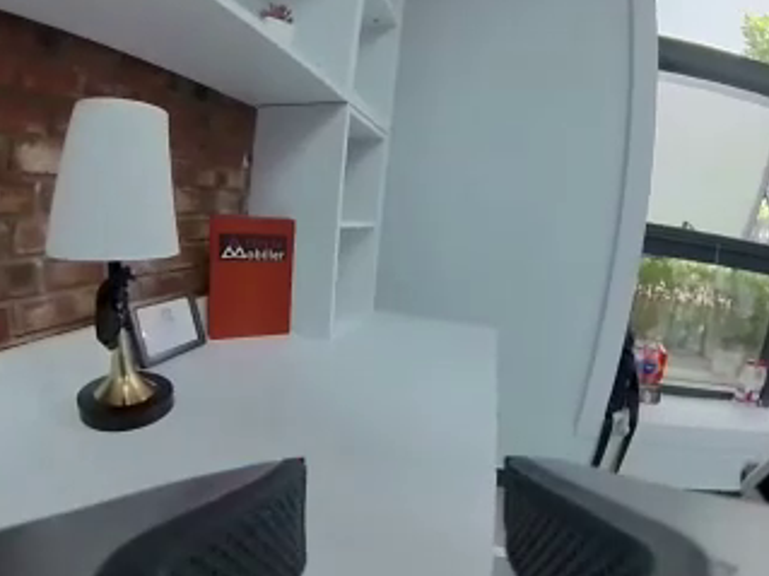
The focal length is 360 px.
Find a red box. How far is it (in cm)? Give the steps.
Position in the image: (251, 273)
Edges: (208, 277), (292, 277)
Size in pixels = 292 - 208 = 84 px
True size ≈ 17.5 cm
Distance = focal length × true size / size in pixels = 360 × 17.5 / 84 = 75.0 cm
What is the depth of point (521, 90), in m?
1.180
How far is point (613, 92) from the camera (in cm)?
112.0
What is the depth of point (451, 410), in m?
0.542
